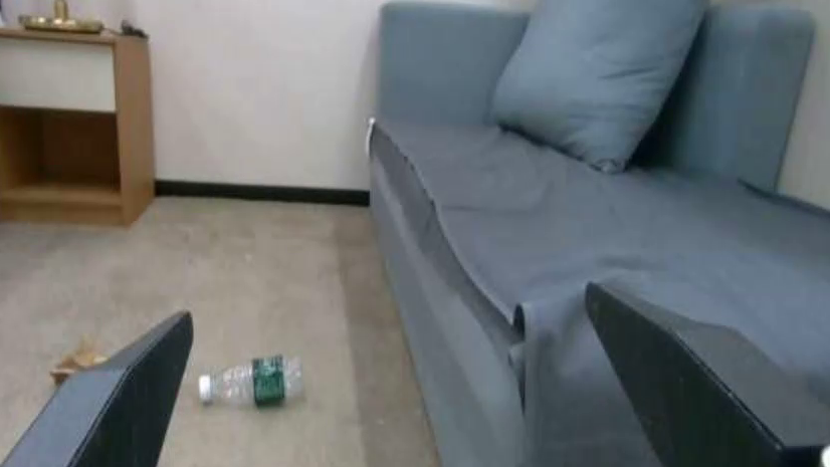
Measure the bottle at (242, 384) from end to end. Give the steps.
Physical span ~ 17.7 cm
Endpoints: (199, 391), (301, 377)
Span in pixels = sqrt((301 - 199)**2 + (391 - 377)**2) = 103 px
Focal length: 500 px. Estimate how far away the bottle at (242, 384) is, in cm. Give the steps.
Distance from the camera = focal length * physical span / span in pixels = 500 * 17.7 / 103 = 85.9 cm
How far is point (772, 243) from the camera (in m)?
0.706
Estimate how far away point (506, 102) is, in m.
1.519
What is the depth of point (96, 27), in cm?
154.0
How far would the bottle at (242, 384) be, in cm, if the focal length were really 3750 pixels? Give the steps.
Distance from the camera = focal length * physical span / span in pixels = 3750 * 17.7 / 103 = 644.4 cm
